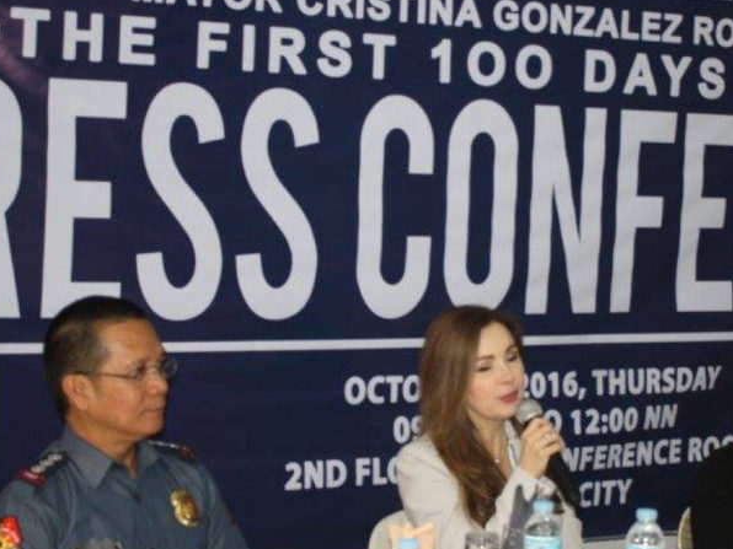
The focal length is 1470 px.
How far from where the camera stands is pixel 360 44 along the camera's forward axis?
12.7 ft

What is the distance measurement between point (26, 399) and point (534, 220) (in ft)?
4.74

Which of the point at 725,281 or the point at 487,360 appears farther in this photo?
the point at 725,281

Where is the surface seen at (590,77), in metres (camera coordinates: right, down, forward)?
(0.64, -0.56, 4.15)

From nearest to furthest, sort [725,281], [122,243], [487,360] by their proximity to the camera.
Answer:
[487,360] < [122,243] < [725,281]

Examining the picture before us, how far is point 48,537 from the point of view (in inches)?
105

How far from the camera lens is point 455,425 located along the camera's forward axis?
3096 millimetres

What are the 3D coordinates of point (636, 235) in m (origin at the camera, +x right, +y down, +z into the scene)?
(0.78, -0.11, 4.23)

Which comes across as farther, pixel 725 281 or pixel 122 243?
pixel 725 281

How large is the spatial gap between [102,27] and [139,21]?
0.30 ft

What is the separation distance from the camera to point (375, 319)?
3935 millimetres

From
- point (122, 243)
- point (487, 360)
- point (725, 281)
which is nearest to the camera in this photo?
point (487, 360)

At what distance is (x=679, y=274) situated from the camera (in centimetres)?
429

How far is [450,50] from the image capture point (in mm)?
3985

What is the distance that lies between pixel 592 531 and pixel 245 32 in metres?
1.74

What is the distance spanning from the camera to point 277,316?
12.6 feet

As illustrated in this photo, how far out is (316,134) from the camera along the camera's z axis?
12.6 ft

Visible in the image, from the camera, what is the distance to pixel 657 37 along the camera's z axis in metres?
4.22

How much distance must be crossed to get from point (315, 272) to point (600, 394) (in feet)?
3.08

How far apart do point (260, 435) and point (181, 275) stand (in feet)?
1.55

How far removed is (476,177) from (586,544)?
1128mm

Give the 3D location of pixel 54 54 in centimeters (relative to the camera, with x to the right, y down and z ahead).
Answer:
(-75, -53, 358)
